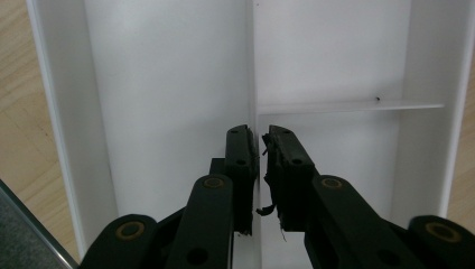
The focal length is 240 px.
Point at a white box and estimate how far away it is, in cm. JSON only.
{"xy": [165, 71], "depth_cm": 11.5}
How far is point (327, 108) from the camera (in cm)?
11.6
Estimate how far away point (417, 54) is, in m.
0.108
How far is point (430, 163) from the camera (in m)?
0.105
